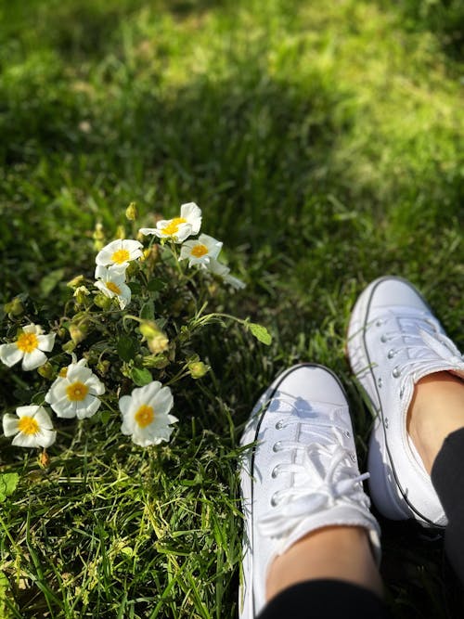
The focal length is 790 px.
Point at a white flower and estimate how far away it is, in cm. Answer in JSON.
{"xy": [148, 414], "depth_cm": 64.9}
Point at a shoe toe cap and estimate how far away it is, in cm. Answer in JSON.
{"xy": [313, 384], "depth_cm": 81.8}
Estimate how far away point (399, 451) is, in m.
0.754
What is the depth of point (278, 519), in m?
0.682
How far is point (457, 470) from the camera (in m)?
0.689
